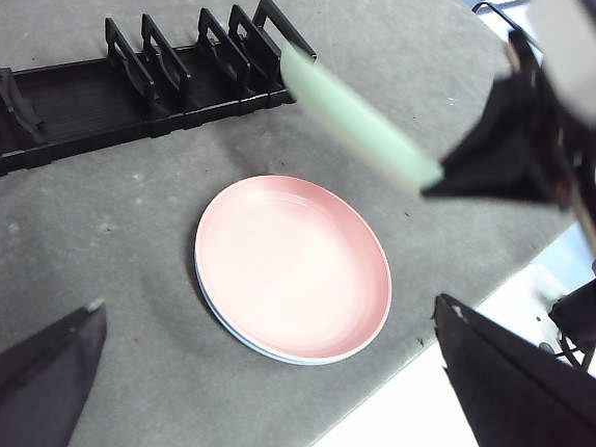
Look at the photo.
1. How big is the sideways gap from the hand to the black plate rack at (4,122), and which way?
26.3 cm left
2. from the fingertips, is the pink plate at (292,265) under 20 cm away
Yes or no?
no
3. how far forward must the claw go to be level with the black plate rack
~35.6 cm
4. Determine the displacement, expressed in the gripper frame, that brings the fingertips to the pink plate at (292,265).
2.0 cm right, 16.5 cm down, 32.6 cm forward
